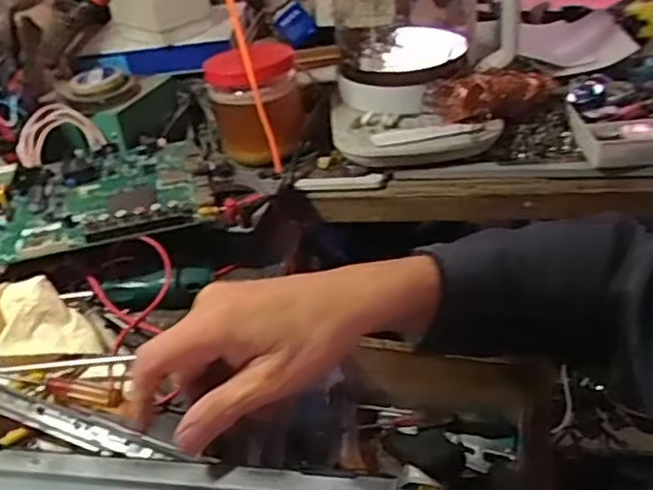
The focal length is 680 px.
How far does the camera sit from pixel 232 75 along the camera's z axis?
662mm

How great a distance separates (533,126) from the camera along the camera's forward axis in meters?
0.677

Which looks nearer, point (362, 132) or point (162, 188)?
point (162, 188)

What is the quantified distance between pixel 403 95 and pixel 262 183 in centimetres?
17.5

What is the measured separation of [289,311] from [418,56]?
0.441m

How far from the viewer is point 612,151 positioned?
0.606 meters

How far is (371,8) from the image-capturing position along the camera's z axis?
849 millimetres

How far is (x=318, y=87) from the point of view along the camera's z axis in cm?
80.7

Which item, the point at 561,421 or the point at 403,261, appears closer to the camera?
the point at 403,261

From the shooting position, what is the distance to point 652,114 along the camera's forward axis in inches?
25.36

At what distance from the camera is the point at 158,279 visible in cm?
56.6

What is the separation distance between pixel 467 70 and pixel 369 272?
0.336 meters

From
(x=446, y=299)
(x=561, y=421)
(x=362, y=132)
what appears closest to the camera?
(x=446, y=299)

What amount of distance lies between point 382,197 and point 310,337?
306 millimetres

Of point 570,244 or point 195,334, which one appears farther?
point 570,244

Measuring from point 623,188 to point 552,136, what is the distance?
91mm

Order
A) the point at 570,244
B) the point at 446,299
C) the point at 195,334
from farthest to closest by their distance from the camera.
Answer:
the point at 570,244
the point at 446,299
the point at 195,334

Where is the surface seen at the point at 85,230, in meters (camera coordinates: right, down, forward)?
(-0.194, -0.012, 0.547)

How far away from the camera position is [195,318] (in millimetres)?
377

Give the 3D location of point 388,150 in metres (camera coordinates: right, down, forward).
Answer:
(0.059, -0.090, 0.646)

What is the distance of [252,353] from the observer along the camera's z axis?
0.380 metres

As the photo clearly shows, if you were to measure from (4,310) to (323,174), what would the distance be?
12.50 inches

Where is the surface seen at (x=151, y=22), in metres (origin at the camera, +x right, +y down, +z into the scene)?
(-0.227, -0.289, 0.882)
